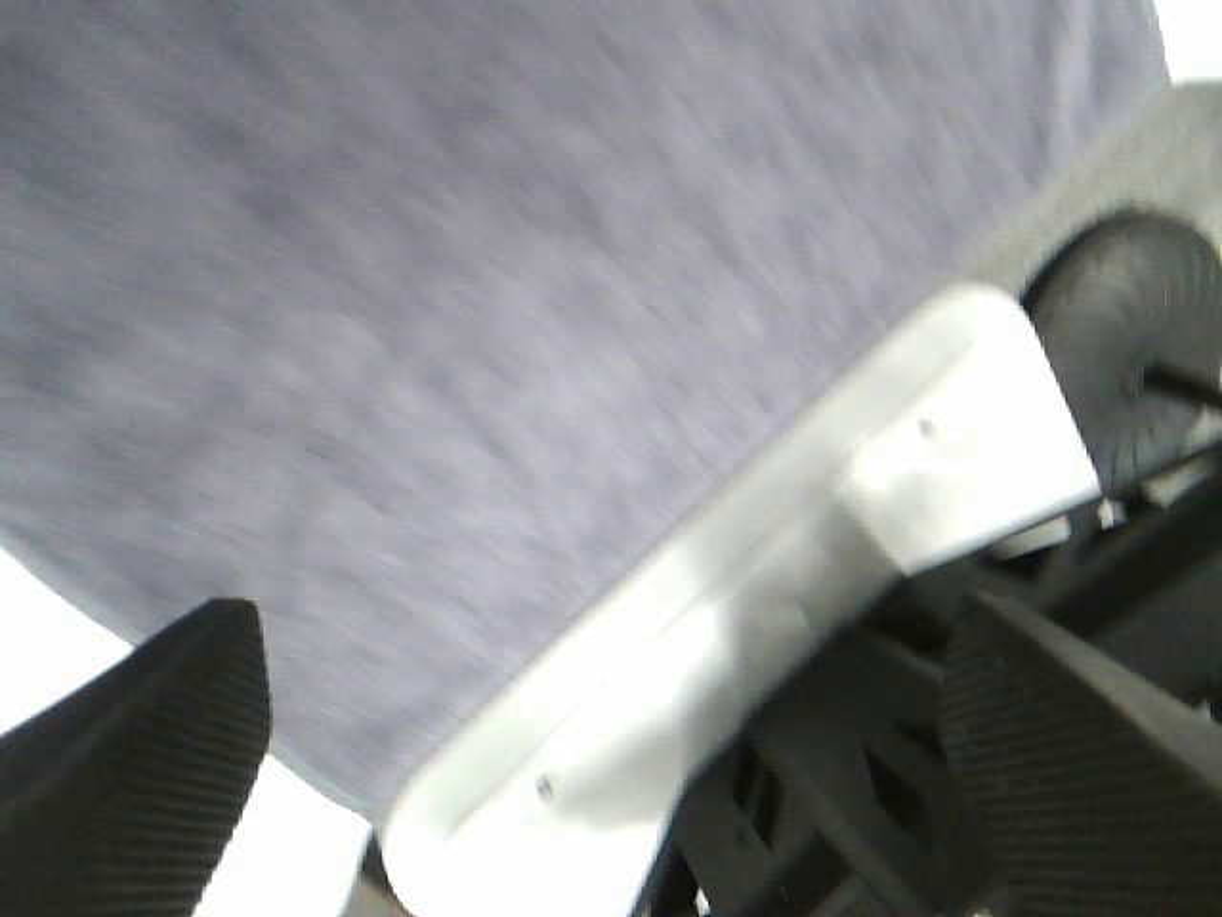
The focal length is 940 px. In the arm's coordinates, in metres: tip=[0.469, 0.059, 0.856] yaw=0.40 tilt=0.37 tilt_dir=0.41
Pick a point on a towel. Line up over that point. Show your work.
Towel: at (480, 287)
Spot straight below the gripper: (416, 376)
Offset right in the picture ≈ 0.017 m
Offset up in the picture ≈ 0.021 m
Picture right, in the arm's axes = (cos(yaw), sin(yaw)) = (cos(0.40), sin(0.40)) = (0.921, 0.389)
Picture up, in the arm's axes = (-sin(yaw), cos(yaw)) = (-0.389, 0.921)
Move = offset right × picture right + offset up × picture up = 0.017 × (0.921, 0.389) + 0.021 × (-0.389, 0.921) = (0.007, 0.026) m
Goal = tip + move = (0.469, 0.059) + (0.007, 0.026) = (0.476, 0.085) m
Distance to move = √(0.007² + 0.026²) = 0.027 m
Lined up before the move (within 0.02 m)? 0.027 ≥ 0.02, so no
